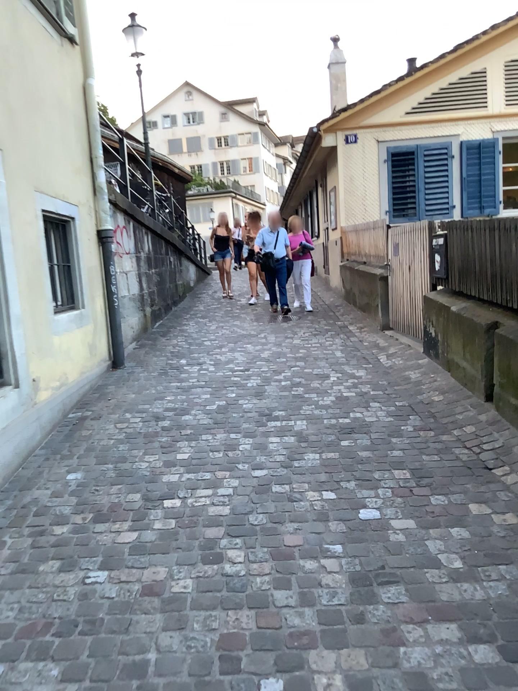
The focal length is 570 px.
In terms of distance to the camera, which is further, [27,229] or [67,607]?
[27,229]

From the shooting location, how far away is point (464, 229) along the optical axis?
4305 mm

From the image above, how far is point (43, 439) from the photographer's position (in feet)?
12.5

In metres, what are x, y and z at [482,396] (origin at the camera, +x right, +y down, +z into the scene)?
(1.60, 0.42, 4.08)

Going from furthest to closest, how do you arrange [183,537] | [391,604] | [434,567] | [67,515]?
1. [67,515]
2. [183,537]
3. [434,567]
4. [391,604]

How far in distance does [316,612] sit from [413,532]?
701 millimetres

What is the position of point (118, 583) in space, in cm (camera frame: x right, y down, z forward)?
(-53, 94, 220)

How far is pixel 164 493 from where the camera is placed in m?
2.94

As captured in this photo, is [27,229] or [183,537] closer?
[183,537]

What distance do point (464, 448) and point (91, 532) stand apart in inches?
83.3

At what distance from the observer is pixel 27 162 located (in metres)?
3.79

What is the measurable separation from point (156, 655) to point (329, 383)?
326 centimetres

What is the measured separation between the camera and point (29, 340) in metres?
3.66

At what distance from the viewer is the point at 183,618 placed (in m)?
1.99

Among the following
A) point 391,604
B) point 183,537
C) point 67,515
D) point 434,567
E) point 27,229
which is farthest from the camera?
point 27,229

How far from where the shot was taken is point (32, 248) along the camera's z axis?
12.5 feet

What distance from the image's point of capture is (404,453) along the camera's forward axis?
132 inches

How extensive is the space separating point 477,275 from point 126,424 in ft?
9.17

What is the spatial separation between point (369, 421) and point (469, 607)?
6.43 ft

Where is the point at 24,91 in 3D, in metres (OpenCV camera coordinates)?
(-1.53, -1.62, 3.77)

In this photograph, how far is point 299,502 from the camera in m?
2.81

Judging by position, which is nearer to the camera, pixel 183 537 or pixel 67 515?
pixel 183 537

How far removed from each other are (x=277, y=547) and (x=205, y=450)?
119 cm
